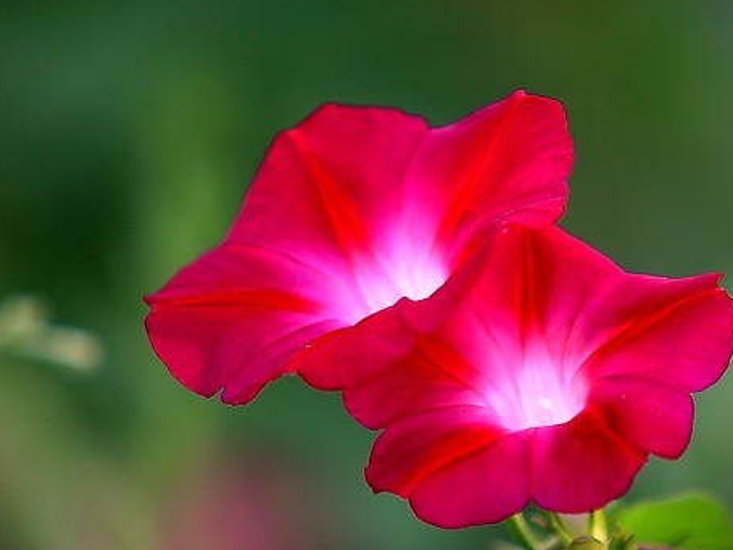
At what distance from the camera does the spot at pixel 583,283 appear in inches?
12.9
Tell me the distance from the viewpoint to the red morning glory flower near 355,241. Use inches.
14.1
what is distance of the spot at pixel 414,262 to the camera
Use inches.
14.4
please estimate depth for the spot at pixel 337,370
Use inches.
12.6
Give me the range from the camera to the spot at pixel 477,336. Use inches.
13.0
